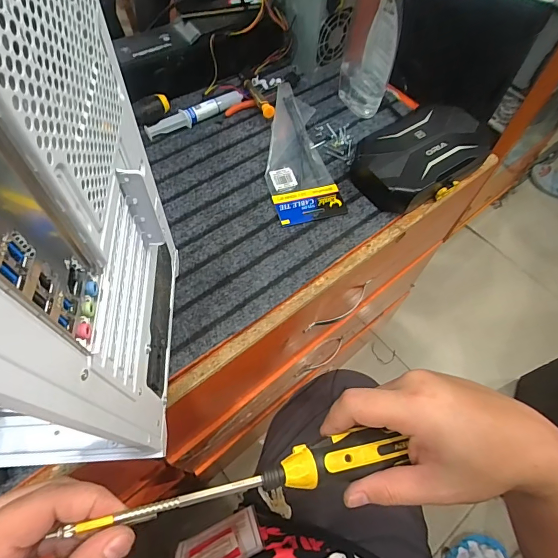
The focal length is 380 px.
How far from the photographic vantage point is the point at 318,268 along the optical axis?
18.02 inches

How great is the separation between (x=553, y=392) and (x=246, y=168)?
1038 mm

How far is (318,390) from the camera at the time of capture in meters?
0.620

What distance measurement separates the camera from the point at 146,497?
2.445 ft

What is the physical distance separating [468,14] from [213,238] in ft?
1.658

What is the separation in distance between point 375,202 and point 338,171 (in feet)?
0.235

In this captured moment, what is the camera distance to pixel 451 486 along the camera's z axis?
254 millimetres

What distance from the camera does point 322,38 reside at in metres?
0.594

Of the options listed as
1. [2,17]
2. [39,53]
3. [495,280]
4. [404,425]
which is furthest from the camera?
[495,280]

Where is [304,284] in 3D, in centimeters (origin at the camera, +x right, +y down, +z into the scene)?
(3.0, 0.7, 45.0)

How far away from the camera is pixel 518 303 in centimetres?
138.3

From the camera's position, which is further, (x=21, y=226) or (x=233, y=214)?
(x=233, y=214)

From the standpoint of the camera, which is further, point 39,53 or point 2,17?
point 39,53

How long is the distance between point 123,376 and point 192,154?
38.9 centimetres

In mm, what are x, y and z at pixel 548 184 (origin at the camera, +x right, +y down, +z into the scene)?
(1124, -393, 1601)

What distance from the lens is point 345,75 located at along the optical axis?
58.9 centimetres

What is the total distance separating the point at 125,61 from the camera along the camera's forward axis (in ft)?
1.669

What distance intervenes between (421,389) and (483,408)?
1.69 inches

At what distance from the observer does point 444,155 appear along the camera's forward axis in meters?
0.489

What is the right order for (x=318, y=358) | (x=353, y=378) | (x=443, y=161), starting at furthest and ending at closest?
(x=318, y=358)
(x=353, y=378)
(x=443, y=161)

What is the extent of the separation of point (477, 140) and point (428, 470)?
0.437 m

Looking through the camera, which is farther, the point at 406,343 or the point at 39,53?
the point at 406,343

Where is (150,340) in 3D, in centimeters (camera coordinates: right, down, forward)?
(-10.0, 4.8, 29.8)
